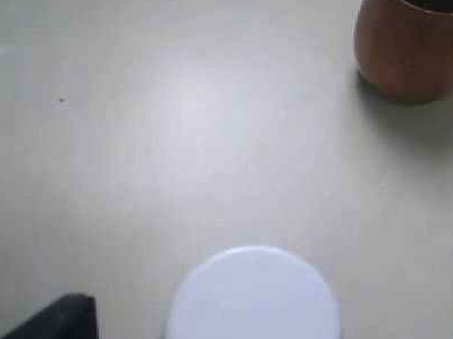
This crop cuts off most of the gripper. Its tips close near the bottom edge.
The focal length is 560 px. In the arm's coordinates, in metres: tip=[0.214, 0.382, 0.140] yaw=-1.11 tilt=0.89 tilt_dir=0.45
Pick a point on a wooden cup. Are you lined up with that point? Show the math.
Wooden cup: pixel (429, 0)
Spot straight below the gripper: (283, 334)
Gap right in the image: about 0.091 m
Gap up in the image: about 0.239 m
Image right, in the arm's axes = (cos(yaw), sin(yaw)) = (cos(-1.11), sin(-1.11)) = (0.445, -0.896)
Image up, in the arm's axes = (-sin(yaw), cos(yaw)) = (0.896, 0.445)
Move = gap right * image right + gap up * image up = 0.091 * (0.445, -0.896) + 0.239 * (0.896, 0.445) = (0.255, 0.025) m
New position = tip + move = (0.214, 0.382) + (0.255, 0.025) = (0.469, 0.407) m
Distance to move = sqrt(0.255^2 + 0.025^2) = 0.256 m
Lined up (within 0.02 m)? 0.256 >= 0.02, so no
